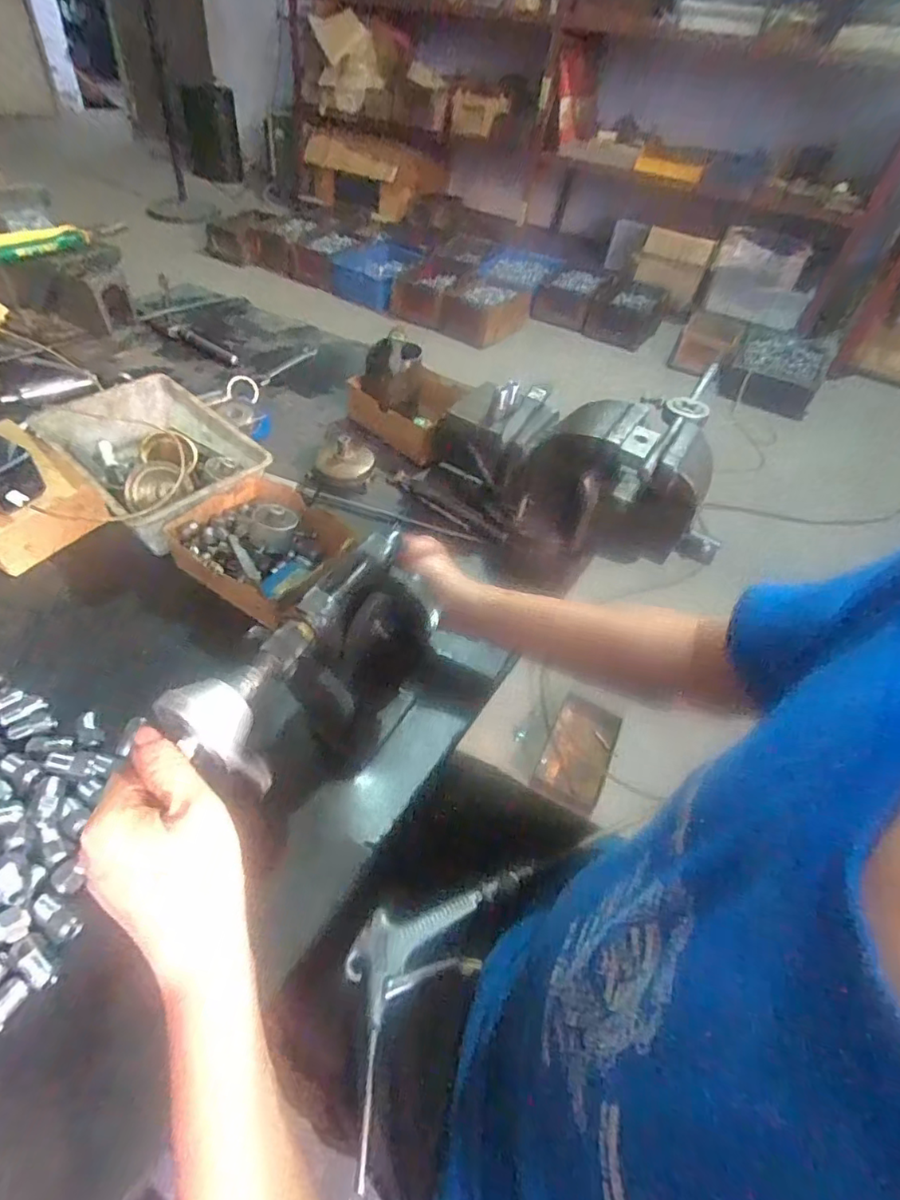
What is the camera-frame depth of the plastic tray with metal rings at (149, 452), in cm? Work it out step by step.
Edge pixels: (28, 417), (163, 554)
Real size across the line of sight ≈ 22.9 cm
Size in pixels = sqrt((163 - 28)^2 + (554 - 417)^2) = 192 px
Focal length ≈ 560 px
Depth = focal length * real size / size in pixels = 560 * 22.9 / 192 = 66.8 cm
